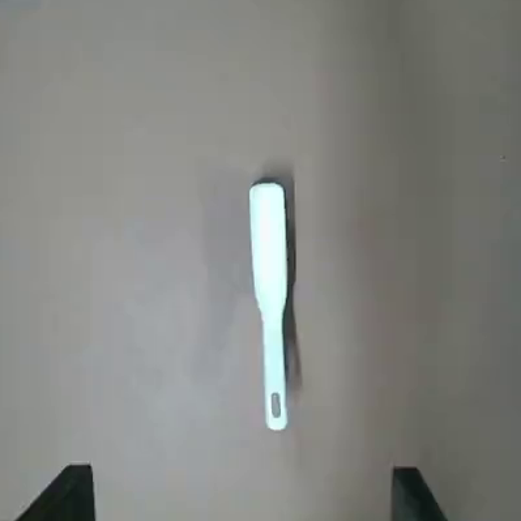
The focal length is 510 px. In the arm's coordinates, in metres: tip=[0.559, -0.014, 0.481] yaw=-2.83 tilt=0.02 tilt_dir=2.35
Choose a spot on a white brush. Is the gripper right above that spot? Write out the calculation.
White brush: at (270, 291)
Where the gripper would land: (268, 301)
Error right in the picture ≈ 0.002 m
Error up in the picture ≈ 0.011 m
Picture right, in the arm's axes = (cos(yaw), sin(yaw)) = (cos(-2.83), sin(-2.83)) = (-0.952, -0.307)
Picture up, in the arm's axes = (-sin(yaw), cos(yaw)) = (0.307, -0.952)
Move = error right × picture right + error up × picture up = 0.002 × (-0.952, -0.307) + 0.011 × (0.307, -0.952) = (0.001, -0.011) m
Goal = tip + move = (0.559, -0.014) + (0.001, -0.011) = (0.560, -0.025) m
Distance to move = √(0.001² + (-0.011)²) = 0.011 m
Lined up (within 0.02 m)? 0.011 < 0.02, so yes
